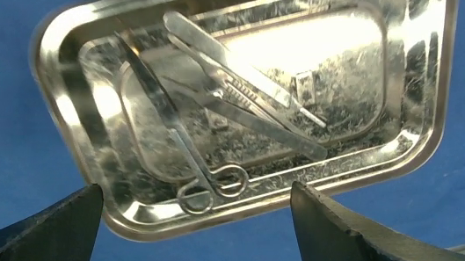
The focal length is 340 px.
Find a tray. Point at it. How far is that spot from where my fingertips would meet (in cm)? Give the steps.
Where the fingertips would meet: at (196, 187), depth ≈ 14.8 cm
Tray: at (347, 22), depth ≈ 20.6 cm
Ahead = object depth - fingertip depth = 20.6 - 14.8 = 5.8 cm
Right of the fingertips ≈ 8.8 cm
Down from the fingertips ≈ -9.0 cm
Straight-line distance = sqrt(ahead^2 + right^2 + down^2) = sqrt(5.8^2 + 8.8^2 + (-9.0)^2) = 13.9 cm
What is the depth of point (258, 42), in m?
0.204
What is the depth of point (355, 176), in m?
0.253
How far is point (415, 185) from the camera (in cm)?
26.6
